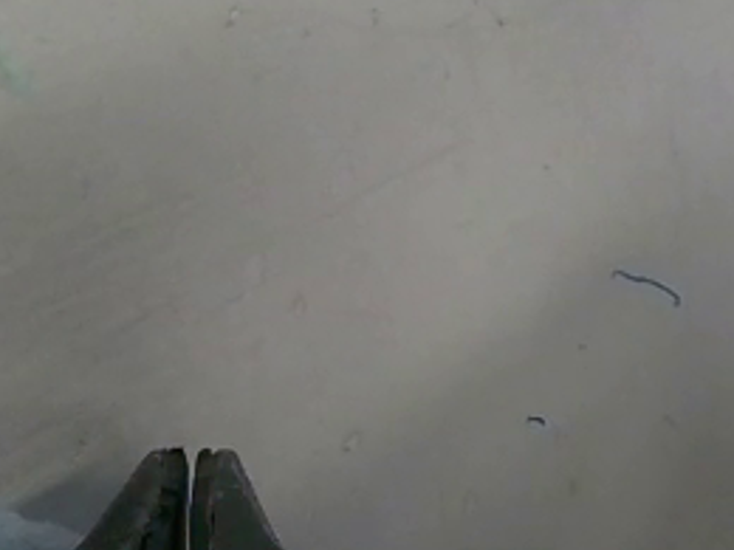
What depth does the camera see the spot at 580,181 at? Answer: ~22.7 cm
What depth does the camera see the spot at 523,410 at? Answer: ~21.4 cm
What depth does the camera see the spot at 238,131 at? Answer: ~17.3 cm
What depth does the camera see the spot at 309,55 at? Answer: ~18.3 cm
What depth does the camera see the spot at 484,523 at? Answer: ~20.6 cm
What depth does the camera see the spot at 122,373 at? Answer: ~15.8 cm
